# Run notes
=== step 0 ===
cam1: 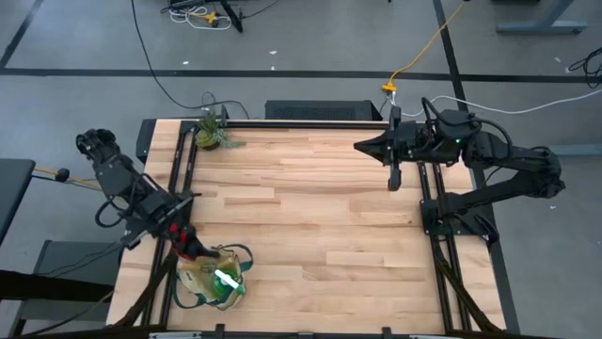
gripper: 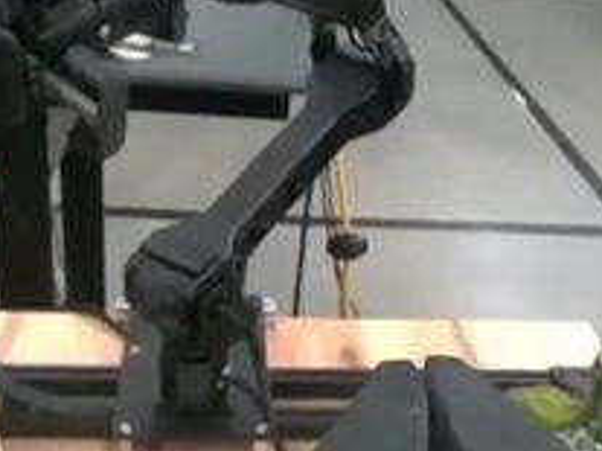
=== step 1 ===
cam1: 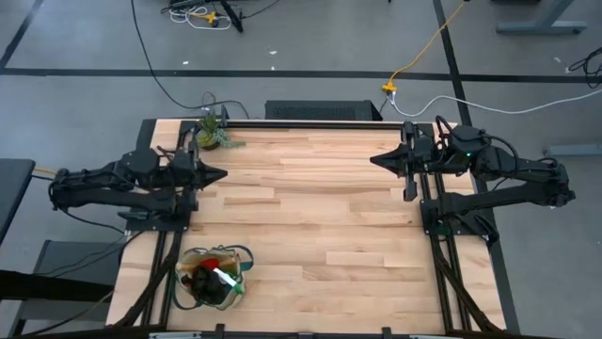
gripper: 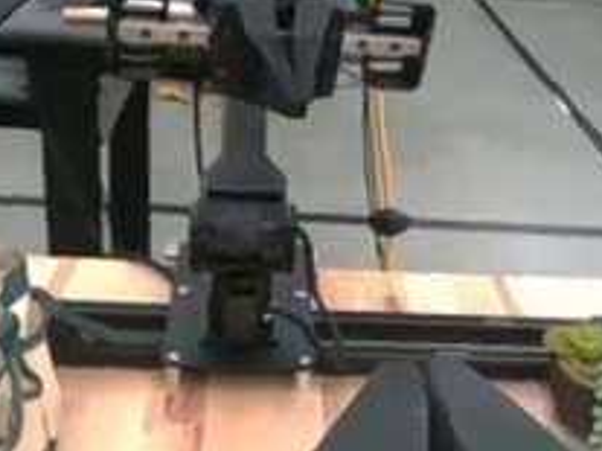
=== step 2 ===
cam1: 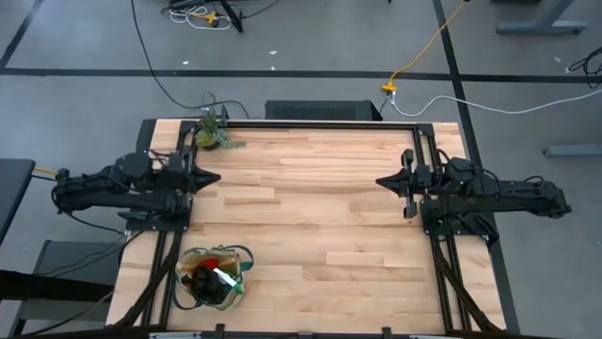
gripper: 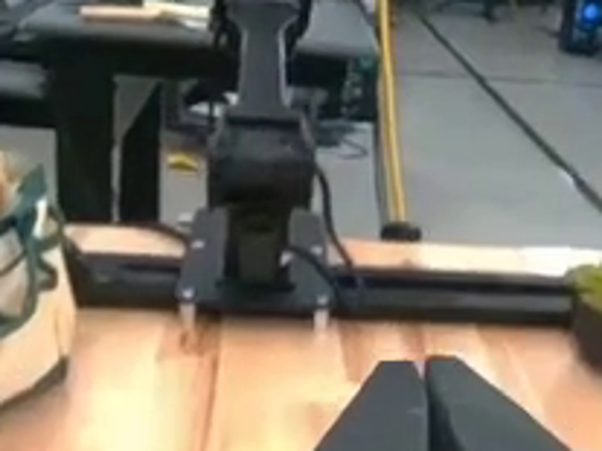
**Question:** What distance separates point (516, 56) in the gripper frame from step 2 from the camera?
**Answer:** 6.69 m.

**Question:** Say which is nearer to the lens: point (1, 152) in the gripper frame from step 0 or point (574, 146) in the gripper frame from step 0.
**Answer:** Point (1, 152) in the gripper frame from step 0.

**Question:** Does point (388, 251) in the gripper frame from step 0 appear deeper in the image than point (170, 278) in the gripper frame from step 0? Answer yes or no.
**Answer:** Yes.

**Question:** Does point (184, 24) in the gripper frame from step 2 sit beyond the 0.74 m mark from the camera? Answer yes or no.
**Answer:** Yes.

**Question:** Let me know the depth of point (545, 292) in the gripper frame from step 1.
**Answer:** 0.93 m.

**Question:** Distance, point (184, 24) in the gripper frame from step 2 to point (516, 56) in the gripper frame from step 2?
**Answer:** 5.81 m.

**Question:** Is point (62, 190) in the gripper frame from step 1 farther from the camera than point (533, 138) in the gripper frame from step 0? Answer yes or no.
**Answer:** No.

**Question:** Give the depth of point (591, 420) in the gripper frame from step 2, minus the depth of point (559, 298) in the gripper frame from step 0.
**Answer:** -2.06 m.

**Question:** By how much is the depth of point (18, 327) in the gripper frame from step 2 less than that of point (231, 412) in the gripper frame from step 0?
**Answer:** 0.22 m.

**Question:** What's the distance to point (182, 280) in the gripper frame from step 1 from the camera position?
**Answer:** 0.87 m.

